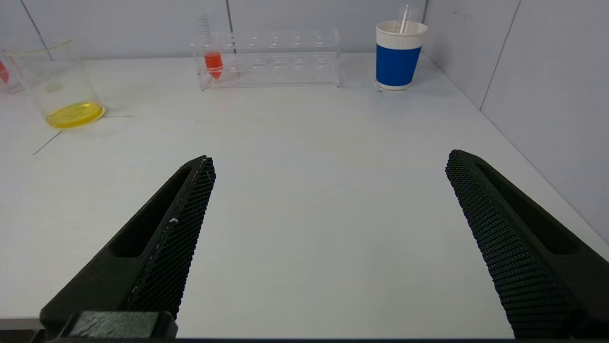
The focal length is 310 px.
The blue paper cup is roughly 6.3 centimetres across.
